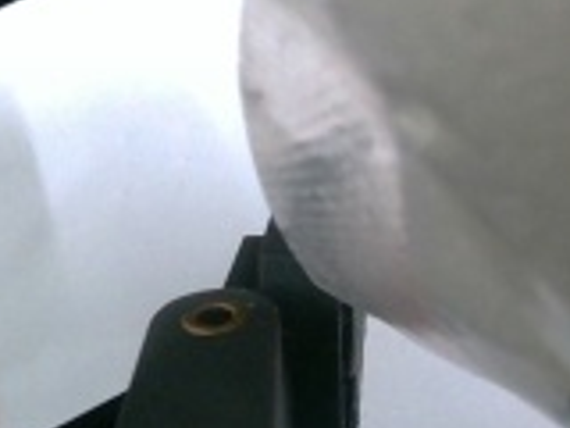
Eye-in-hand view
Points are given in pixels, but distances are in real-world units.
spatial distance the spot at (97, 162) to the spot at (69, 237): 1.3 inches
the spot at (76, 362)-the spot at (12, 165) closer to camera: the spot at (76, 362)
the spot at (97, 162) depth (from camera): 12.0 inches
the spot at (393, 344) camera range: 8.9 inches
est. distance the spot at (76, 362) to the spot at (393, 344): 4.0 inches
